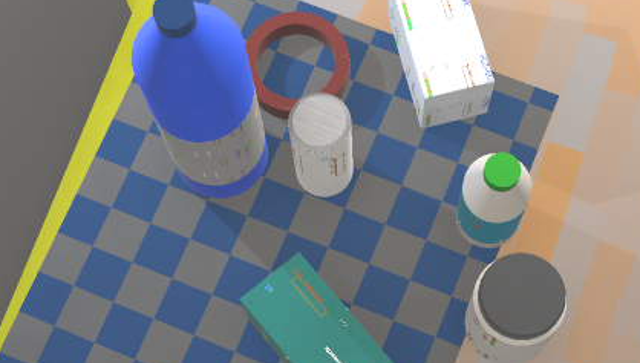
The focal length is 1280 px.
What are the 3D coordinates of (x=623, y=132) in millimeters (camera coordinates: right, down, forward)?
(285, -46, 1198)

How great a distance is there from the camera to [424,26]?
3.777 feet

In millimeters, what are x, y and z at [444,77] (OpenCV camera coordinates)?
(111, -92, 1135)

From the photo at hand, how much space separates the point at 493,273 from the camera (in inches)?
40.78

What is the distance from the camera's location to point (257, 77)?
120.0 cm

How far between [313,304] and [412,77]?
239 millimetres

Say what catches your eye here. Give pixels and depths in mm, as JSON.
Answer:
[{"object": "box", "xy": [440, 45], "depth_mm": 1145}, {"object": "bottle", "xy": [493, 199], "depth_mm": 1061}]

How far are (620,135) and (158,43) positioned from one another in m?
0.482

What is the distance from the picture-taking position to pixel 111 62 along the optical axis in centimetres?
206.9

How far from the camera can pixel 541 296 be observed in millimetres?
1029

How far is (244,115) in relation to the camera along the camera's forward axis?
104.1 cm

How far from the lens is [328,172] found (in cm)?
111.6

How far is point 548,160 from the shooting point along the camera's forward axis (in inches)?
46.93
